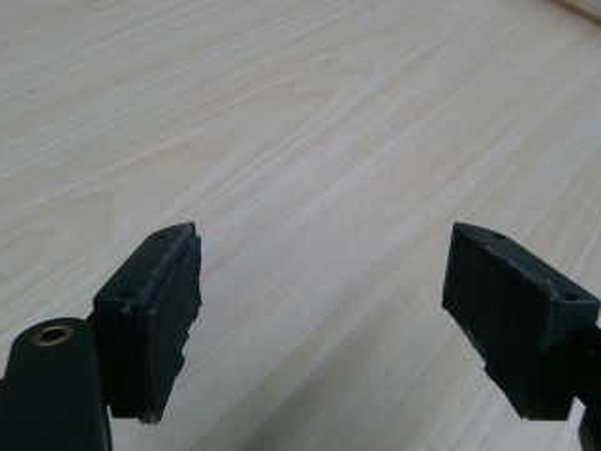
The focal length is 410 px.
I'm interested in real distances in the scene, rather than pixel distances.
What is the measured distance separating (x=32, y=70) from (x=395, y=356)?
24.7 centimetres

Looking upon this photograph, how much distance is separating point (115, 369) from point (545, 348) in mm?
75

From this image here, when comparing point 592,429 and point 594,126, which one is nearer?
point 592,429

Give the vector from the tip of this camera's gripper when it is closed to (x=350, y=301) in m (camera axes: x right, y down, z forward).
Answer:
(0.014, 0.023, 0.051)

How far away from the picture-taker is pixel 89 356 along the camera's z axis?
59 mm

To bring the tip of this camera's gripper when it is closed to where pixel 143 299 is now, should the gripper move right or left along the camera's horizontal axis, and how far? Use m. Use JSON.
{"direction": "left", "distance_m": 0.032}

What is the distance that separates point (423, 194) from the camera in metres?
0.201

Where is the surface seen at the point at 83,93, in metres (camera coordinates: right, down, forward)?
(-0.121, -0.074, 0.222)

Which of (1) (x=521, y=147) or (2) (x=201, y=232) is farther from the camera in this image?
(1) (x=521, y=147)

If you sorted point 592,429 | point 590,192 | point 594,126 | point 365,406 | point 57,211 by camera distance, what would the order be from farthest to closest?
1. point 594,126
2. point 590,192
3. point 57,211
4. point 365,406
5. point 592,429

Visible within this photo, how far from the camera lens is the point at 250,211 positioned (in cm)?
18.6

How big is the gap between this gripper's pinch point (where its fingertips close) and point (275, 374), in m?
0.058

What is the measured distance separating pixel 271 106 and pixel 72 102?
0.356ft

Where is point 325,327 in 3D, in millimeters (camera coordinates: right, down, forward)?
(10, 39, 157)

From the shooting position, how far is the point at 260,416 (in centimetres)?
13.7

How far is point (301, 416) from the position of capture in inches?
5.44

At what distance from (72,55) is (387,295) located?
0.230 metres

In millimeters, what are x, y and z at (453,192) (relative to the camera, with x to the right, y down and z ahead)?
(75, -16, 204)

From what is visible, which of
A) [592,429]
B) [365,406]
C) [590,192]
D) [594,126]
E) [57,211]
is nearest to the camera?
[592,429]

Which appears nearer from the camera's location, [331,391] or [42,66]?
[331,391]

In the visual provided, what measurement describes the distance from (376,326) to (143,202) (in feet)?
0.378

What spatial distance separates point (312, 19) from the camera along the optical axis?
286 millimetres

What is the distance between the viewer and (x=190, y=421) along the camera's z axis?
0.439 ft

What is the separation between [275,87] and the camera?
23.9 cm

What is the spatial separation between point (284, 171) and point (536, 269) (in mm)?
137

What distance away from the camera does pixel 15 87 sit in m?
0.220

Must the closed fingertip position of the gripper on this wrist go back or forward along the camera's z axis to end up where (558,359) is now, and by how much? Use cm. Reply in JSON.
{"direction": "back", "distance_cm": 4.1}
